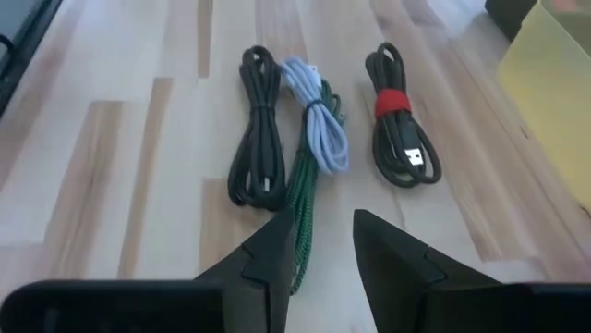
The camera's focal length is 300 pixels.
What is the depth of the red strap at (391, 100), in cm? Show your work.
Physical span ~ 2.5 cm
Edge pixels: (374, 104), (407, 98)
Span in the image = sqrt((407 - 374)**2 + (104 - 98)**2) = 34 px
Distance = focal length * physical span / span in the image = 300 * 2.5 / 34 = 22.1 cm
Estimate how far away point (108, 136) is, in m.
0.214
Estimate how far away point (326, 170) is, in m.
0.191
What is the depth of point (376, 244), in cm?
8.4
